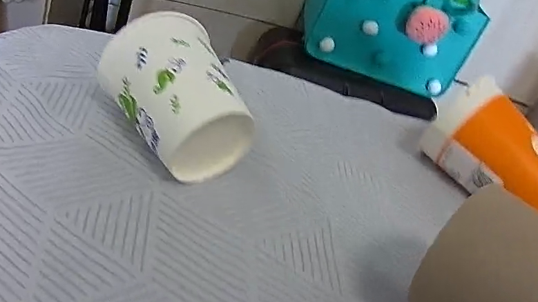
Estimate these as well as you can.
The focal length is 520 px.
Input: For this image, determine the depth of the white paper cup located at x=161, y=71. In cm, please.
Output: Maybe 25.6 cm.
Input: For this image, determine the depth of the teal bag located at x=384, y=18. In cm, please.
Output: Maybe 82.5 cm.
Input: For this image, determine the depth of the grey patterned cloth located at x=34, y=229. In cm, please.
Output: Maybe 21.5 cm.
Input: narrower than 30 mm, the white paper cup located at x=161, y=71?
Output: Nope.
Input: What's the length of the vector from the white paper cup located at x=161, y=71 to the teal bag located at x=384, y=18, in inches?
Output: Roughly 25.8 in.
